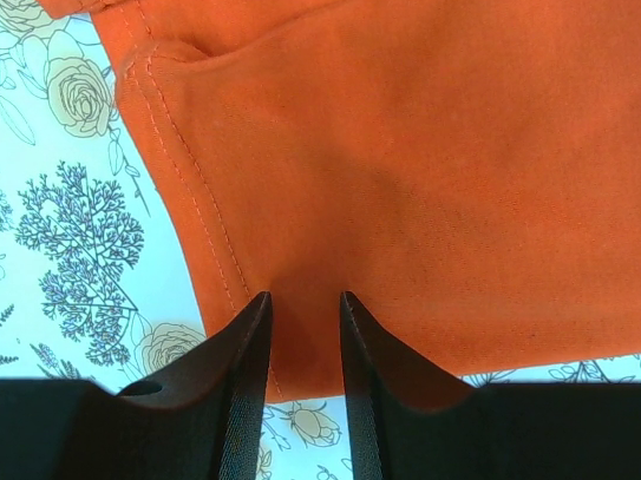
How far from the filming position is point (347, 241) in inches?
5.64

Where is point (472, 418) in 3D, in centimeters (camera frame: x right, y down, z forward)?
(1.2, 1.4, 3.7)

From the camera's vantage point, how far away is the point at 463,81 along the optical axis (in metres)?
0.121

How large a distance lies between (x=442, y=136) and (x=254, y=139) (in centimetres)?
5.4

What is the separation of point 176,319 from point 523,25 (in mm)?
146

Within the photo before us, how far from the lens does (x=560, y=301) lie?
0.430 feet

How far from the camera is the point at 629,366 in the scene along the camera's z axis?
137 millimetres

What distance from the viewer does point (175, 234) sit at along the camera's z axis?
0.162 m

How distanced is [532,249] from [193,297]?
11.4 centimetres

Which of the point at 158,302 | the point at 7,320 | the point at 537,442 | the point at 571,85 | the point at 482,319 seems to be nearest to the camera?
the point at 537,442

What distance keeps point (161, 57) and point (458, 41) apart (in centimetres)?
8.3

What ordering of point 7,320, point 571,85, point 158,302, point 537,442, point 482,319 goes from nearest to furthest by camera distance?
point 537,442
point 571,85
point 482,319
point 158,302
point 7,320

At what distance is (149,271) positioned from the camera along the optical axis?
170 millimetres

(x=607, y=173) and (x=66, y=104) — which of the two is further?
(x=66, y=104)

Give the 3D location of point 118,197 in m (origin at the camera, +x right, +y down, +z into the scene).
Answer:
(-0.072, -0.015, 0.163)

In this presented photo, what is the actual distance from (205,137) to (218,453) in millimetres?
102

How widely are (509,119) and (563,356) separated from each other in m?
0.071

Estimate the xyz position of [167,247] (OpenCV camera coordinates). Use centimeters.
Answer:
(-5.5, 0.3, 16.5)

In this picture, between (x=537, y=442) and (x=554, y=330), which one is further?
(x=554, y=330)

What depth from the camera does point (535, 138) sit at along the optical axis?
12.1 cm

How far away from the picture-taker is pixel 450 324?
0.142 m

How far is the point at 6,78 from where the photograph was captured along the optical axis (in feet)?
0.521

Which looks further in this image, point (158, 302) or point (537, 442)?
point (158, 302)
